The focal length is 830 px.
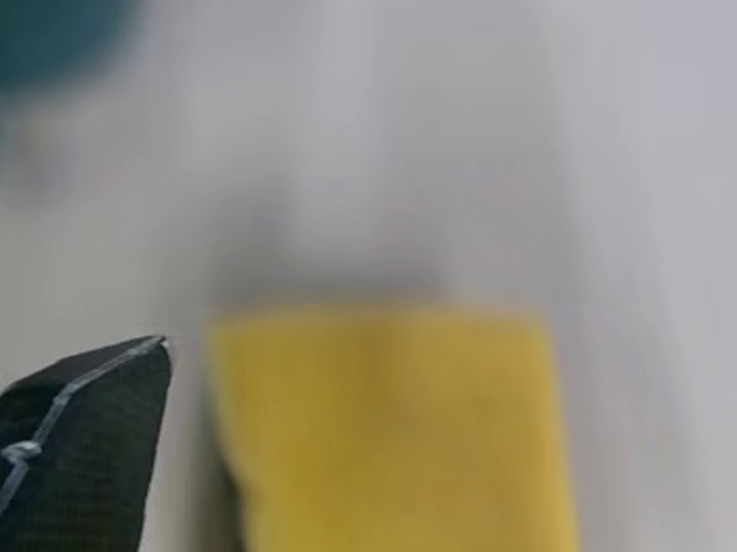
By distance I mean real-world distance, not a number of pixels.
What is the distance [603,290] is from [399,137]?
2.37 inches

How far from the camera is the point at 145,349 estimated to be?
0.309 ft

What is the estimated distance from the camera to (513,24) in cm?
23.0

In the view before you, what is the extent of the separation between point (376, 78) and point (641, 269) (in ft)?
0.26

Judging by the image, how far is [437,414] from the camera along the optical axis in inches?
5.68

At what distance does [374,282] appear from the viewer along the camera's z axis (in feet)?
0.57

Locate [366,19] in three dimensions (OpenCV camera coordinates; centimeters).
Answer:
(0.0, -6.5, 20.8)

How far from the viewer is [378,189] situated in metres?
0.19

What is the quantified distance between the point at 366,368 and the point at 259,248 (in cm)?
3.9

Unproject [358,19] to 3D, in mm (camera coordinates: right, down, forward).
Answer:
(-3, -64, 207)

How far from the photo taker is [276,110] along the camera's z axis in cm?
18.7

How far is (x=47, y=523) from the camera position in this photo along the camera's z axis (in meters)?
0.07

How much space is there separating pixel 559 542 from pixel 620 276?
0.08 m

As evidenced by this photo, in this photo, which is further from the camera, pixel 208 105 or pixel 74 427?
pixel 208 105

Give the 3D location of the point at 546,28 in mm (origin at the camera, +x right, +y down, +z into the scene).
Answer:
(51, -71, 235)

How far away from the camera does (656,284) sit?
20.1 cm

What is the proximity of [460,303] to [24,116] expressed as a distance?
0.10 meters

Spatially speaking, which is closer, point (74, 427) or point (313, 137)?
point (74, 427)

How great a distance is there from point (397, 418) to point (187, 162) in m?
0.07

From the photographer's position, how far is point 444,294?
0.584ft
